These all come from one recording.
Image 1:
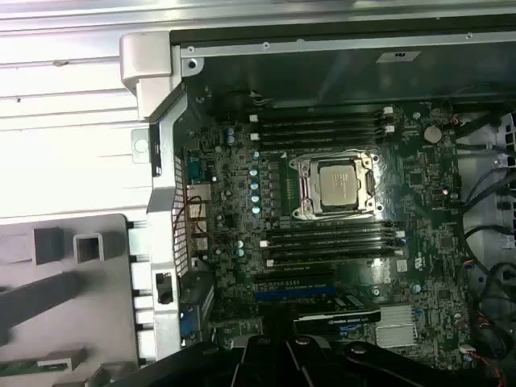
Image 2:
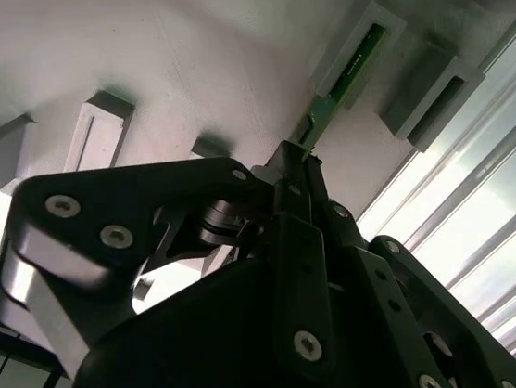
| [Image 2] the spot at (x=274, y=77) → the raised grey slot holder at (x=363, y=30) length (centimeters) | 4 |
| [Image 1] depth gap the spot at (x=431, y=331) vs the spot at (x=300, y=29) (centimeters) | 14 |
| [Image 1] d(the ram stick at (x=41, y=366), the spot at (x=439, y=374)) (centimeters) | 40 |
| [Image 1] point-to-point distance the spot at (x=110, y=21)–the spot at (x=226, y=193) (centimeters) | 25 |
